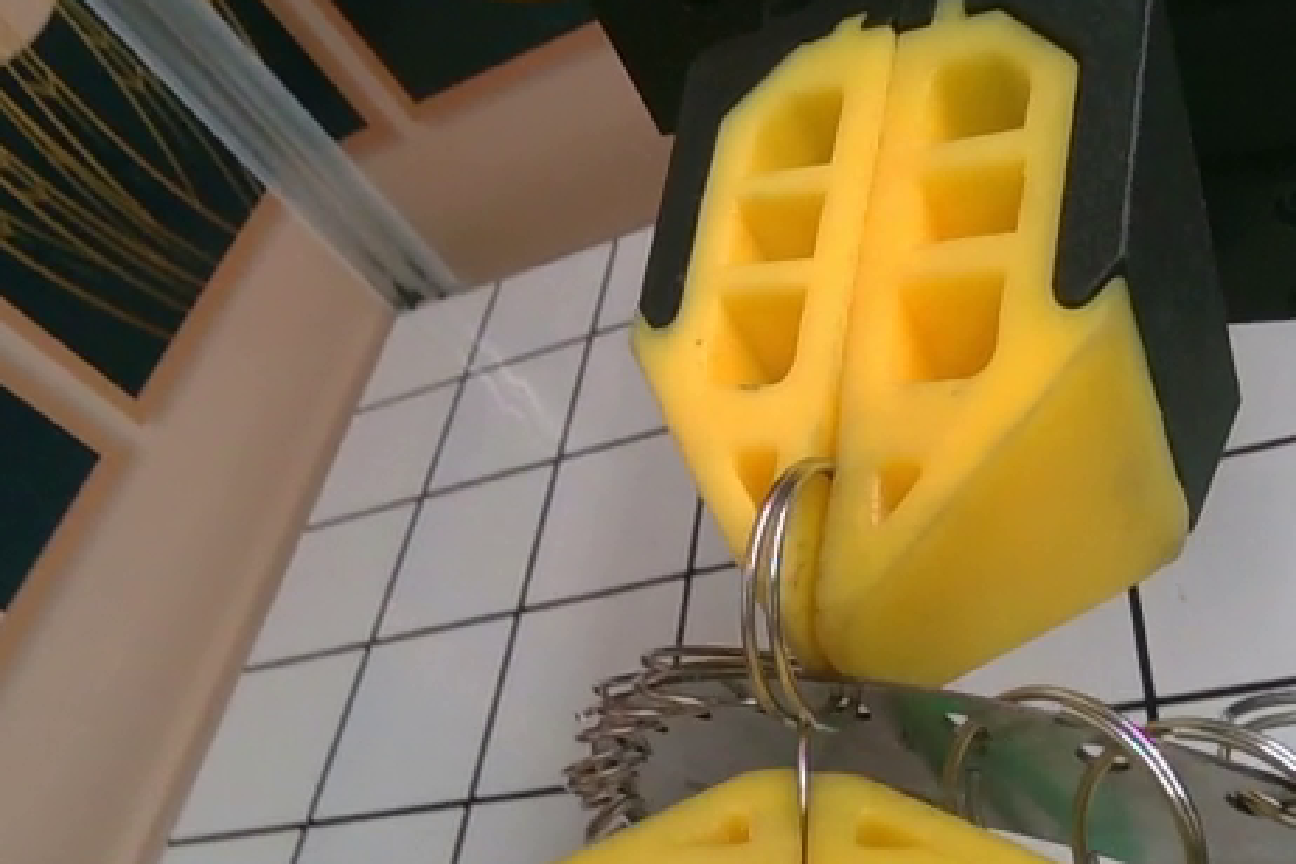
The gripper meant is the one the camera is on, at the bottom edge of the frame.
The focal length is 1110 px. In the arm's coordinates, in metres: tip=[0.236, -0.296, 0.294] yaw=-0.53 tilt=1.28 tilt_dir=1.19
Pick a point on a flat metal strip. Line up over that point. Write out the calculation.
Flat metal strip: at (1022, 775)
Where the gripper would land: below the image
Error right in the image ~ 0.015 m
Error up in the image ~ 0.010 m
Image right, in the arm's axes = (cos(yaw), sin(yaw)) = (cos(-0.53), sin(-0.53)) = (0.863, -0.506)
Image up, in the arm's axes = (-sin(yaw), cos(yaw)) = (0.506, 0.863)
Move = error right * image right + error up * image up = 0.015 * (0.863, -0.506) + 0.010 * (0.506, 0.863) = (0.018, 0.001) m
Goal = tip + move = (0.236, -0.296) + (0.018, 0.001) = (0.254, -0.295) m
Distance to move = sqrt(0.018**2 + 0.001**2) = 0.018 m
Lined up already (within 0.02 m)? 0.018 < 0.02, so yes
